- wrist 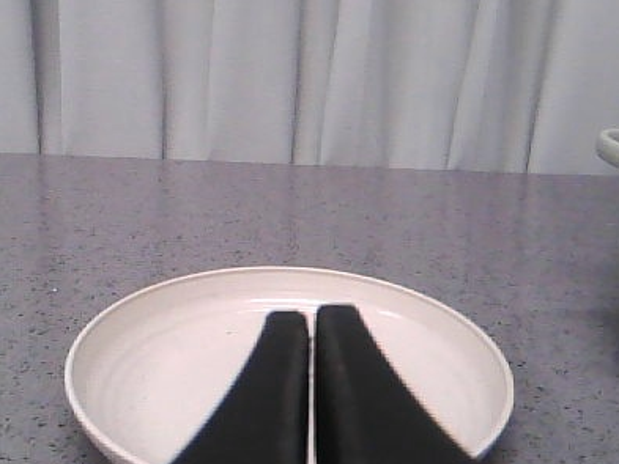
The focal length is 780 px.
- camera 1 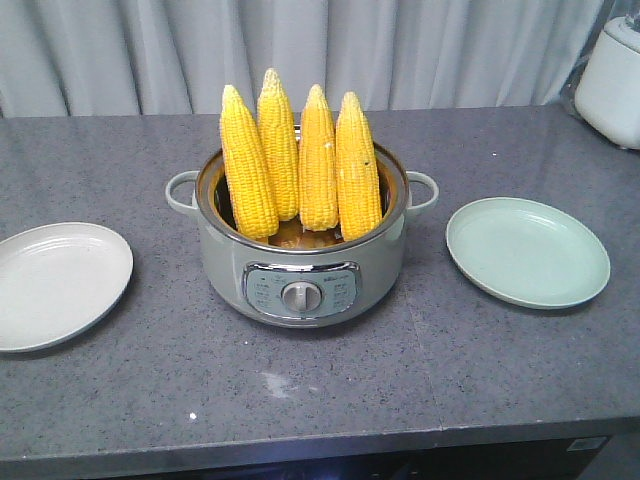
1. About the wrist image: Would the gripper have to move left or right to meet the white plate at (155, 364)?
left
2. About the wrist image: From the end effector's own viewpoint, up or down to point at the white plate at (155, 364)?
down
